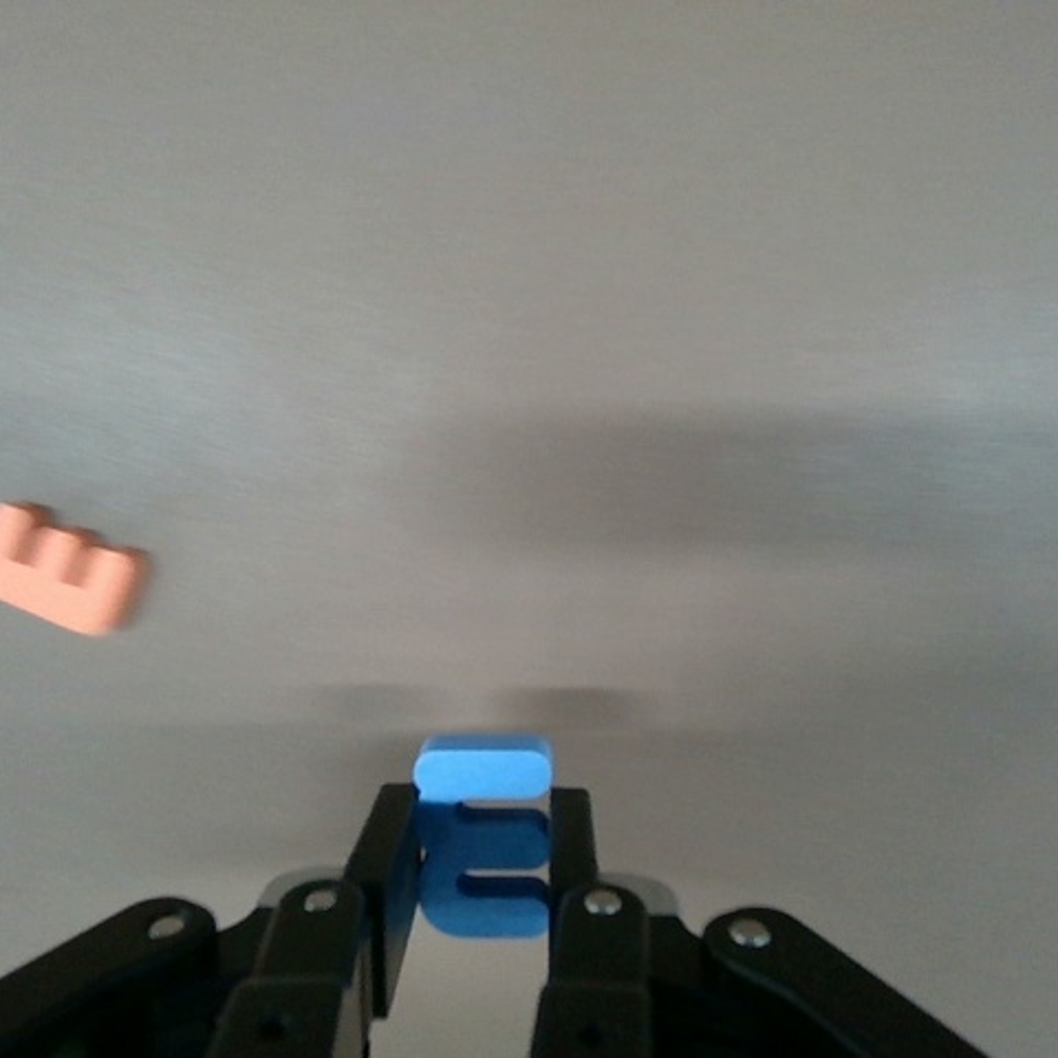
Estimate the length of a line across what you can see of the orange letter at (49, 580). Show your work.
True size: about 2.1 cm
Opposite edges: (34, 616), (73, 528)
Size in the image = sqrt((73 - 34)^2 + (616 - 528)^2) = 96 px
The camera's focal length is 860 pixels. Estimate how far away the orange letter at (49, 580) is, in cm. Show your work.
Depth = focal length * true size / size in the image = 860 * 2.1 / 96 = 18.8 cm
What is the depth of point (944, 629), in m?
0.196
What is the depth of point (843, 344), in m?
0.188
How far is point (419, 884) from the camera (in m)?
0.149
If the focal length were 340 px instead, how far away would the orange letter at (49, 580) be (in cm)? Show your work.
Depth = focal length * true size / size in the image = 340 * 2.1 / 96 = 7.4 cm
